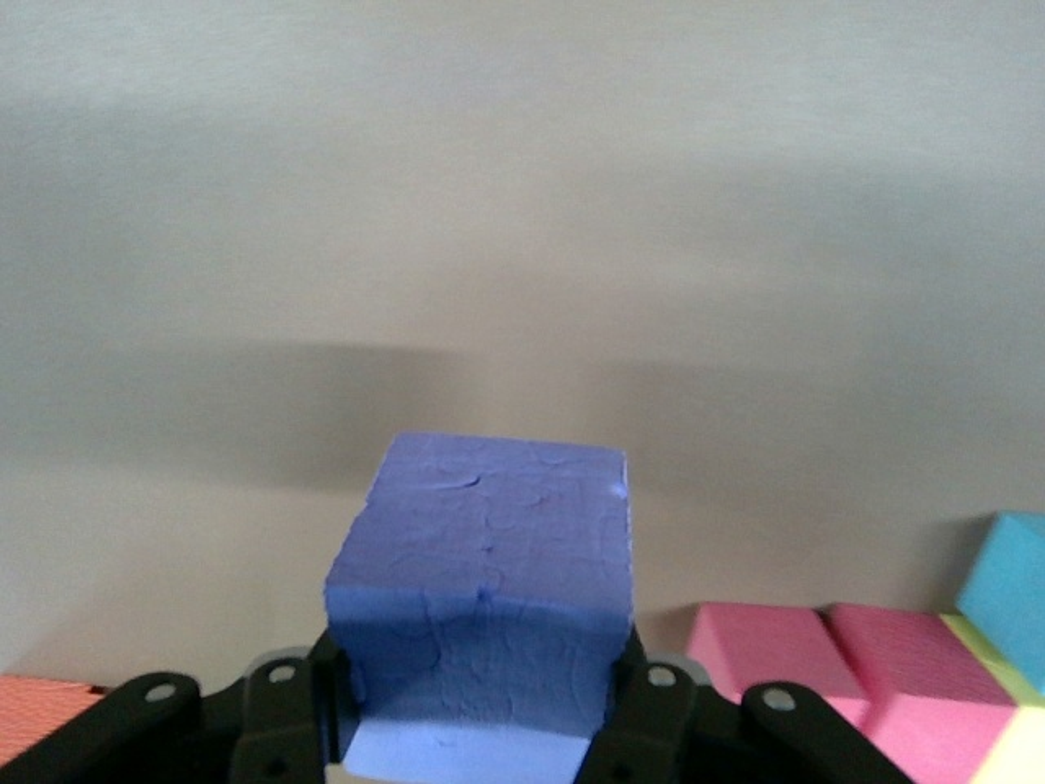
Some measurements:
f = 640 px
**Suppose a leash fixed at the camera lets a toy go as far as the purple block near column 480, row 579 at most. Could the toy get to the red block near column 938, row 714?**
no

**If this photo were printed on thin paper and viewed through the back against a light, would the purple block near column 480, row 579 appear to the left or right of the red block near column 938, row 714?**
right

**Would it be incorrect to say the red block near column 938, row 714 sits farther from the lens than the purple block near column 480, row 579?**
no

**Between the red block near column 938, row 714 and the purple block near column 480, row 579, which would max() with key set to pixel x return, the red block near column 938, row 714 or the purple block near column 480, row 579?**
the red block

